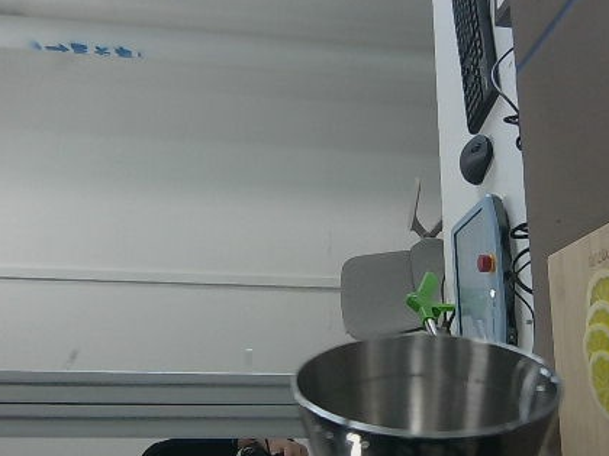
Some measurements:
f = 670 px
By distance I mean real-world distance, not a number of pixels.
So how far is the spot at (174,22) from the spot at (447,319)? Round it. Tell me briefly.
Roughly 6ft.
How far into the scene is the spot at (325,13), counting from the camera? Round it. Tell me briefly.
The spot at (325,13) sits about 8ft away.
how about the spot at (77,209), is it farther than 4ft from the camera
yes
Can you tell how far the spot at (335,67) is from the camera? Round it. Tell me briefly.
Close to 9ft.
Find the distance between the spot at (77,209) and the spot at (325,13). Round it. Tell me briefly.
The distance is about 4ft.
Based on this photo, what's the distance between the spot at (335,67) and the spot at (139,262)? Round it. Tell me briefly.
I'd say 3ft.
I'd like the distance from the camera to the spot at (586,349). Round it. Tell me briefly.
Roughly 2ft from the viewpoint.
